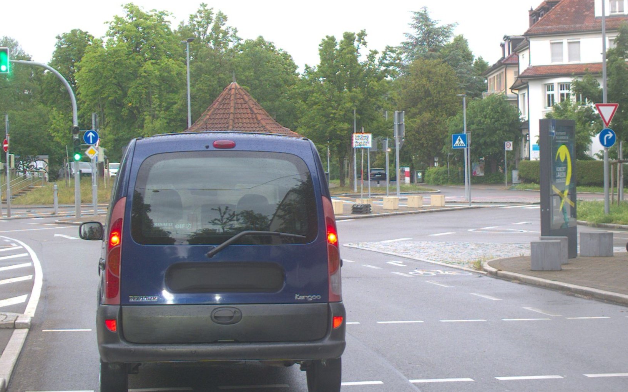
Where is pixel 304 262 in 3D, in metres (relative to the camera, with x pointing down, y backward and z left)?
(0.41, -8.13, 0.06)

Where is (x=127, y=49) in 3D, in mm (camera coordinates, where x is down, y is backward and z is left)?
(-8796, -79306, 11294)

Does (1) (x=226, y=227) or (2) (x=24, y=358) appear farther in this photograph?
(2) (x=24, y=358)

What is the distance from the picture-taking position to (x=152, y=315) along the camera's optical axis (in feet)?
26.1

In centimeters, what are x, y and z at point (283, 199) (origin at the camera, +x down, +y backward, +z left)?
(2, -823, 19)

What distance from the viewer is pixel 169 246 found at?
7.84 m

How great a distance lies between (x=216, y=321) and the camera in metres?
7.97

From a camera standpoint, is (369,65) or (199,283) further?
(369,65)

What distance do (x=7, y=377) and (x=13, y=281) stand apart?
1089 centimetres

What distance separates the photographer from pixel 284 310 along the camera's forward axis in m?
8.04

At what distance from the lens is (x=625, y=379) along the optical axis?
10118 mm

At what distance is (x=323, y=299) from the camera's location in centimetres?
814

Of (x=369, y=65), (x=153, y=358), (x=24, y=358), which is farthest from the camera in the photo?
(x=369, y=65)

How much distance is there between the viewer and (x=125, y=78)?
7968 centimetres

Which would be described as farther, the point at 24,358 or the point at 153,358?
the point at 24,358

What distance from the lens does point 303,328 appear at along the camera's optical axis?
800 centimetres

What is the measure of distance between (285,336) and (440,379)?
2.36 metres

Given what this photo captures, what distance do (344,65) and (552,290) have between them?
58.1 metres

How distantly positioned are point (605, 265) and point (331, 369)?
550 inches

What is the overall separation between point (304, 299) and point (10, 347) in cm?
452

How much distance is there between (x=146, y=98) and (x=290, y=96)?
8.80 m

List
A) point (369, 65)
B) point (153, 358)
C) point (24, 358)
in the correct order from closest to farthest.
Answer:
point (153, 358) < point (24, 358) < point (369, 65)

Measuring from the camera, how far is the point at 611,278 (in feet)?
61.4
